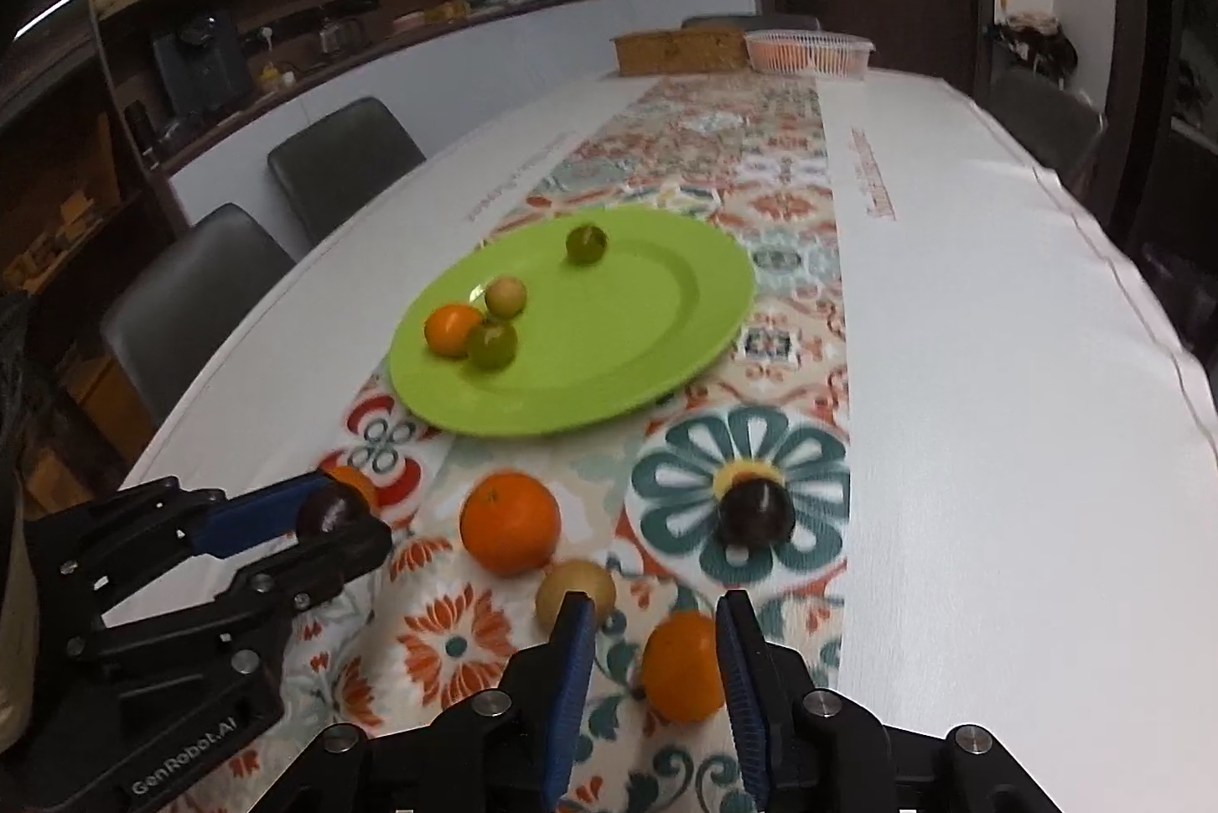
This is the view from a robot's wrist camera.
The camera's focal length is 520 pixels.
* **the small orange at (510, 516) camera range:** 18.3 centimetres
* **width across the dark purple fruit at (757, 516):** 2.8 centimetres
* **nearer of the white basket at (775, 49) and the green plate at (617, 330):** the green plate
